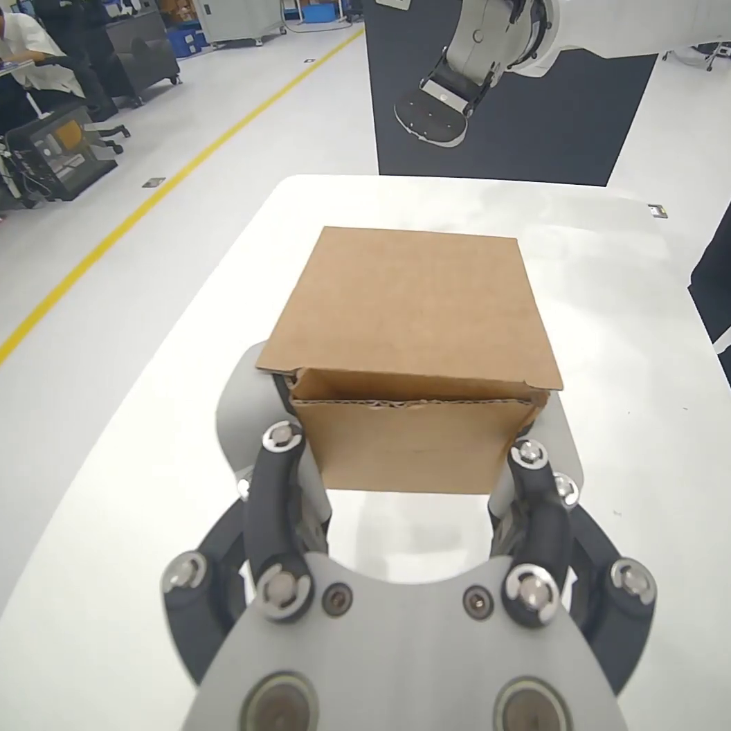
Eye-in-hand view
### Width of the small brown corrugated cardboard carton please. In m, please. Leave out the unit.
0.08

### what is distance of the blue bin at x=315, y=14 to the camera
In m, please. Leave out the unit.
4.79

